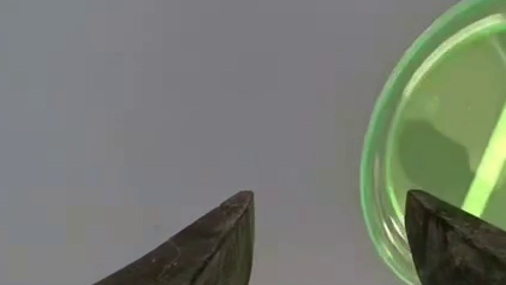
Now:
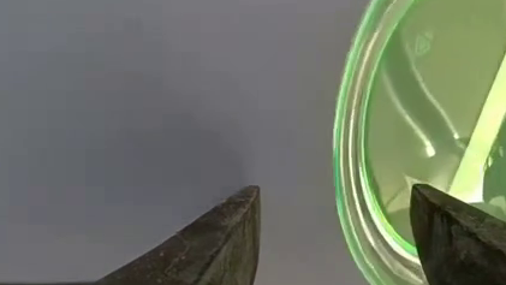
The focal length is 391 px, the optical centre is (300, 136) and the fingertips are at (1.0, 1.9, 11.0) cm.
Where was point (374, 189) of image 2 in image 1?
[397, 200]
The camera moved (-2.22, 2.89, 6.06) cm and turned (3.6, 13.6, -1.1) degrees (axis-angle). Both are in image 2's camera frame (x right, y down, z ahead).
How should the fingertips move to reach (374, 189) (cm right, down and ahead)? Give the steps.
In image 1: (397, 200)
Lens distortion: small
Corrected for the turn = (397, 200) rotated by (-3.6, -13.6, 1.1) degrees = (301, 224)
Parallax in x = 301 − 374 = -73 px
Pixels from centre = 301 − 300 = 1 px
Depth = (focal length × move right − pixels from centre × move ahead) / parallax = (391 × (-2.22) − 1 × 6.06) / (-73) = (-868.02 − 6.06) / (-73) = -874.08 / (-73) = 12.0 cm
Right of the camera = (x − centre x) × depth / focal length = (374 − 300) × 12.0 / 391 = 2.3 cm
Down from the camera = (y − centre y) × depth / focal length = (189 − 136) × 12.0 / 391 = 1.6 cm
From the fingertips = (right, down, depth) − fingertips = (2.3, 1.6, 12.0) − (1.0, 1.9, 11.0) = (1.3, -0.3, 1.0) cm
Between the fingers? maybe
